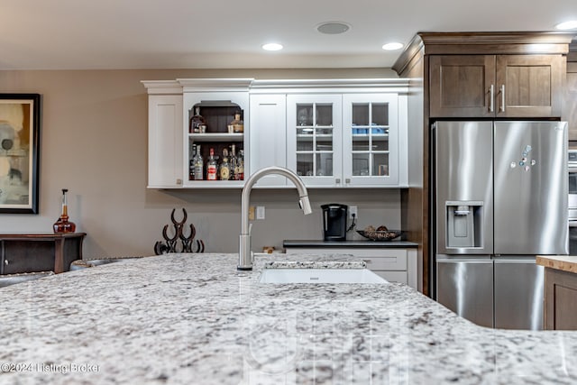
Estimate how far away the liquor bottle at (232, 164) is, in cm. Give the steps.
Edge pixels: (232, 144), (233, 180)
Actual size ≈ 31.1 cm
Size in the image = √((233 − 232)² + (180 − 144)²) = 36 px
Focal length ≈ 450 px
Depth = focal length × actual size / size in the image = 450 × 31.1 / 36 = 388.8 cm
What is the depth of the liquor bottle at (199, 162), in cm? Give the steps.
Edge pixels: (198, 144), (198, 180)
Actual size ≈ 31.0 cm
Size in the image = 180 − 144 = 36 px
Depth = focal length × actual size / size in the image = 450 × 31.0 / 36 = 387.5 cm
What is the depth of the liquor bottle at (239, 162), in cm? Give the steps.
Edge pixels: (240, 149), (240, 180)
Actual size ≈ 26.9 cm
Size in the image = 180 − 149 = 31 px
Depth = focal length × actual size / size in the image = 450 × 26.9 / 31 = 390.5 cm
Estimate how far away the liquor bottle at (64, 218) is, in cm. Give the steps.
Edge pixels: (64, 188), (64, 233)
Actual size ≈ 39.6 cm
Size in the image = 233 − 188 = 45 px
Depth = focal length × actual size / size in the image = 450 × 39.6 / 45 = 396.0 cm
